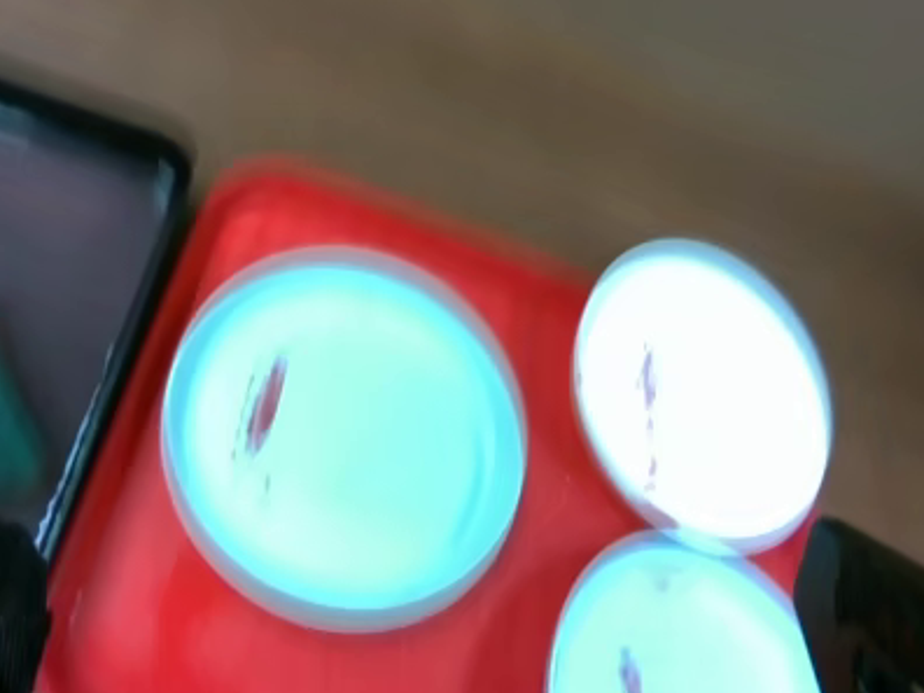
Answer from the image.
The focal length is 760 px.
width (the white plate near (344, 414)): 186 mm
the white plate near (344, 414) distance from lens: 388 mm
